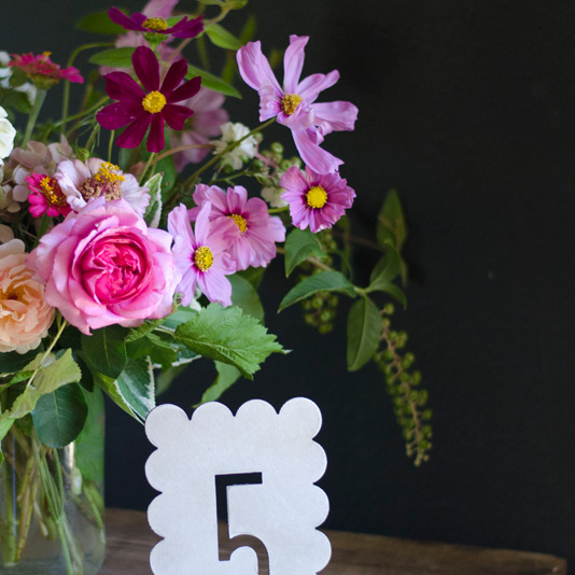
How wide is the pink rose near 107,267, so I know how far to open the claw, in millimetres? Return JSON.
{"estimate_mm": 78}
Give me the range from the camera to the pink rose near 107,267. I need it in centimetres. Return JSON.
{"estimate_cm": 73.3}
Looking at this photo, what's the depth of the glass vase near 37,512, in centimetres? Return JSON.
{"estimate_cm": 90.6}
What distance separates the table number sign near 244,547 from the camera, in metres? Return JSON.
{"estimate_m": 0.830}
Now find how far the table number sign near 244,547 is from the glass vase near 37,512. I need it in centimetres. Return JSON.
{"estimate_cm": 14.9}
